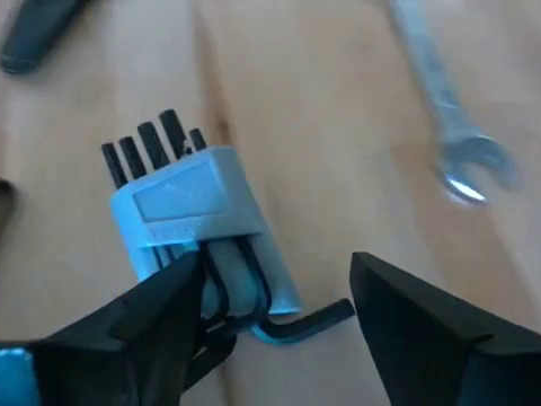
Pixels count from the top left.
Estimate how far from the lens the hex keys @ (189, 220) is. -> 10.2 cm
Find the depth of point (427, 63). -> 16.0 cm
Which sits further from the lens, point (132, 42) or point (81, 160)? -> point (132, 42)
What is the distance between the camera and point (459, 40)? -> 16.8 cm
